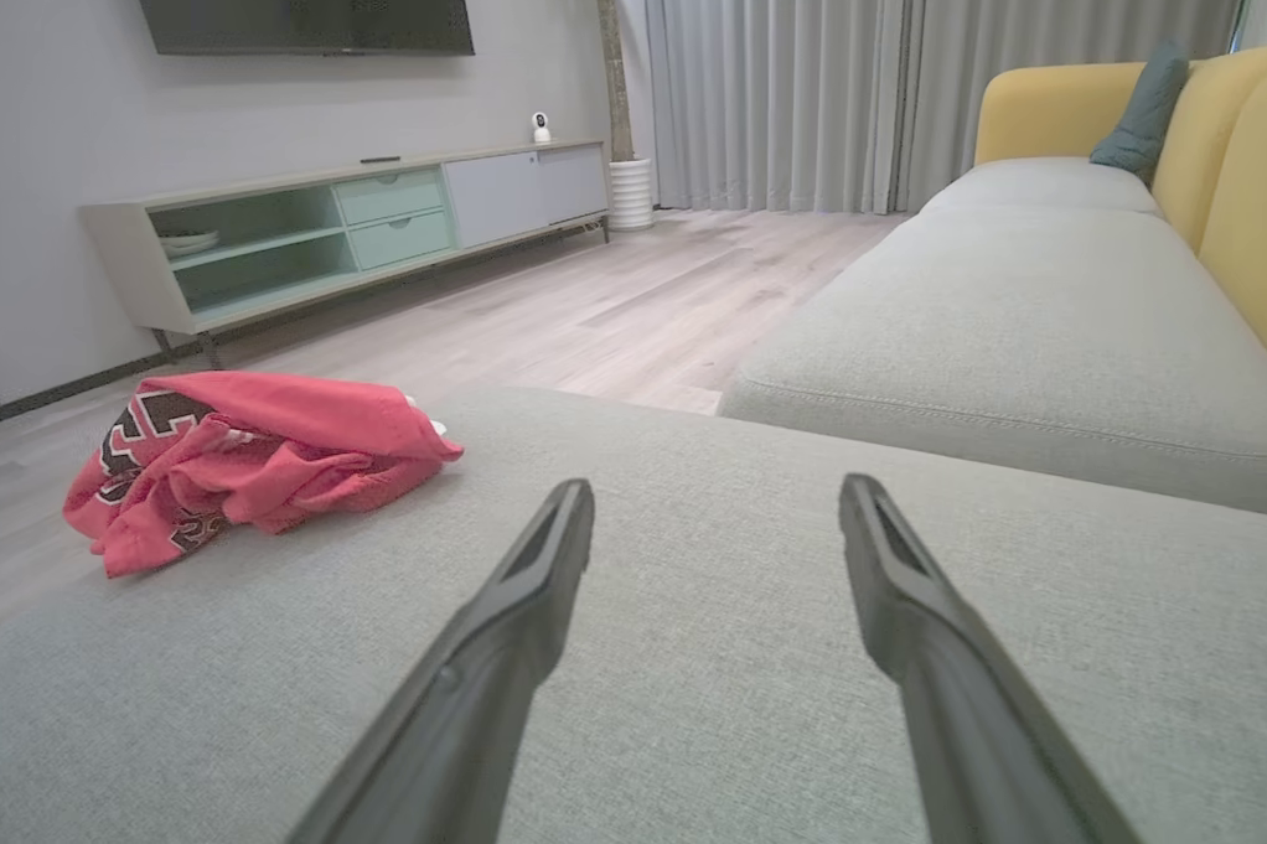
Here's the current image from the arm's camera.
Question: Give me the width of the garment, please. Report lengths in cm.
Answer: Edge to edge, the garment spans 10.8 centimeters.

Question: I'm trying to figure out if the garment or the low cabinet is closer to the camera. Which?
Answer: In the comparison between the garment and the low cabinet, the closer to the camera is the garment.

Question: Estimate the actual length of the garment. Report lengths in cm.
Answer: The longest side of the garment is approximately 24.5 centimeters.

